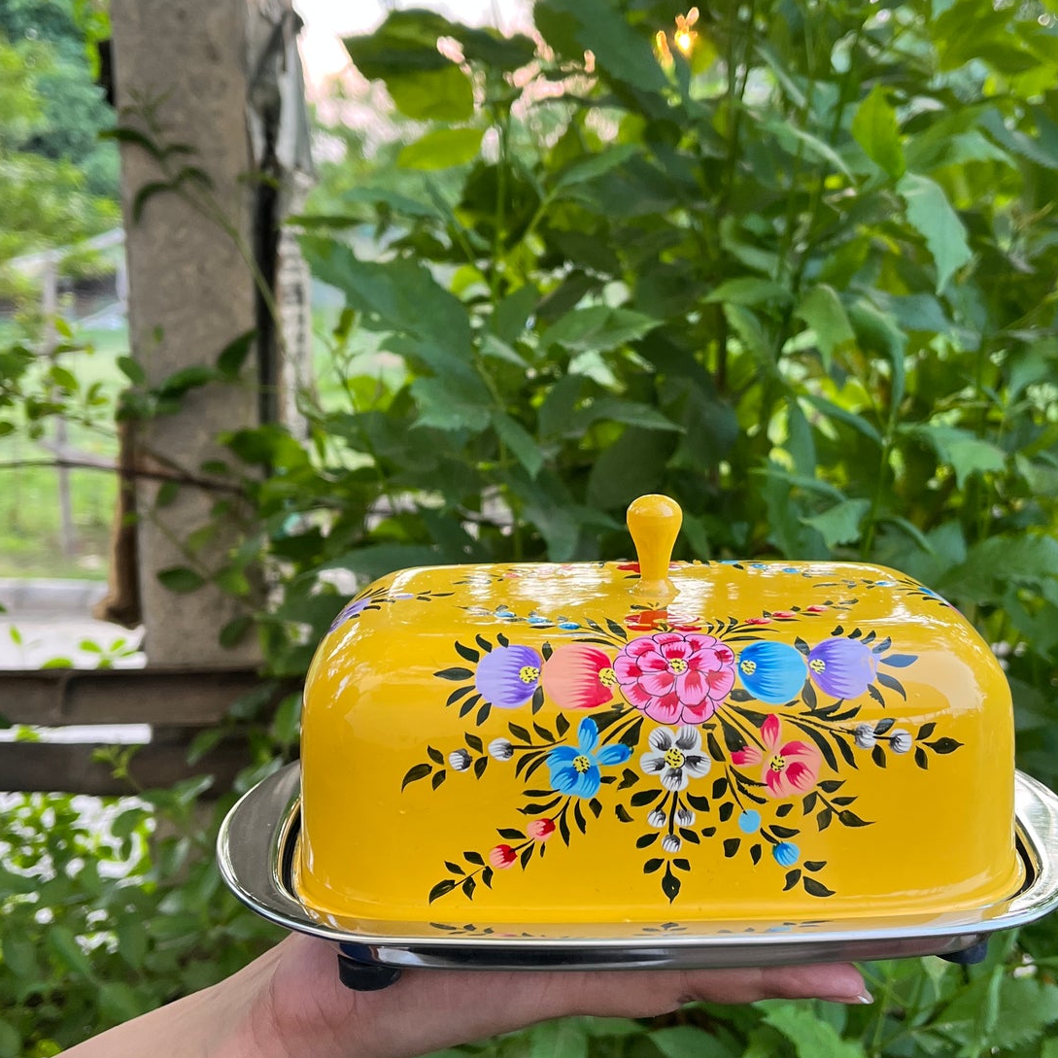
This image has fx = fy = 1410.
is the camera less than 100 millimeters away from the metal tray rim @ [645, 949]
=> No
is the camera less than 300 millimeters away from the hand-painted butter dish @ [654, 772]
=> No
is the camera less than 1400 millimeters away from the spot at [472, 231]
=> Yes
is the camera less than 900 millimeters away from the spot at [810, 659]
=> Yes
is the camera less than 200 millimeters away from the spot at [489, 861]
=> No
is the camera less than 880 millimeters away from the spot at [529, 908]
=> Yes
